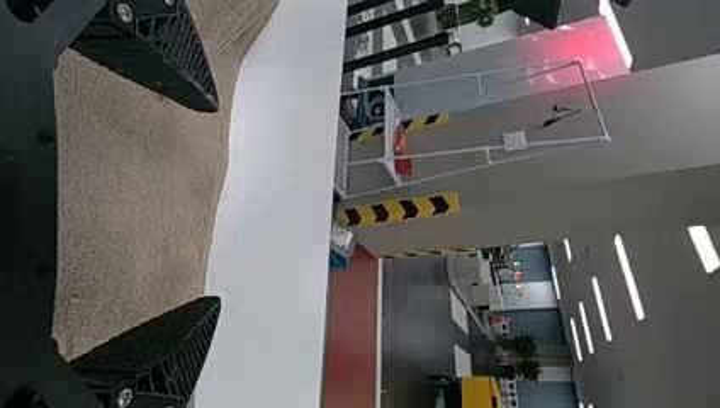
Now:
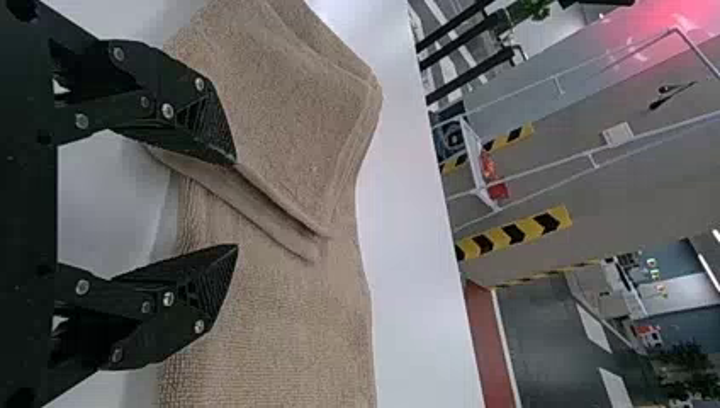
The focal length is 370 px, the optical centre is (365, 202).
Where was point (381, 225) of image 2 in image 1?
[260, 114]
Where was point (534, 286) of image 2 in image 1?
[417, 263]
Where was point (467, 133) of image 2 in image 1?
[389, 104]
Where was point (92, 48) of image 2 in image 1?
moved
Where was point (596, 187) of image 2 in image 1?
[486, 182]
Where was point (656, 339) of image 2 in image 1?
[504, 329]
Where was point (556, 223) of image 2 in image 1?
[446, 206]
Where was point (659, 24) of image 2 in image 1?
[569, 54]
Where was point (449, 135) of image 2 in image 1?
[373, 104]
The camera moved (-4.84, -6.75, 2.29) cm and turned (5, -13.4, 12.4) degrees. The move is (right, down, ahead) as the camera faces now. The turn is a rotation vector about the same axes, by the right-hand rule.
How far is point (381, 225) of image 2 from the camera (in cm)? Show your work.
In image 1: (260, 114)
Lens distortion: small
Without the rotation = (260, 114) rotated by (-5, 13.4, -12.4) degrees = (337, 164)
Shift in y = 164 - 225 = -61 px
Pixels from centre = 164 - 202 = -38 px
Depth = (focal length * move down - pixels from centre * move ahead) / shift = (370 * (-6.75) - (-38) * 2.29) / (-61) = (-2497.5 - (-87.02)) / (-61) = -2410.48 / (-61) = 39.5 cm
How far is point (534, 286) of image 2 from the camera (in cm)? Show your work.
In image 1: (417, 263)
Lens distortion: small
Without the rotation = (417, 263) rotated by (-5, 13.4, -12.4) degrees = (528, 278)
Shift in y = 278 - 286 = -8 px, too small to triangulate
Depth by eye ~ 417.5 cm
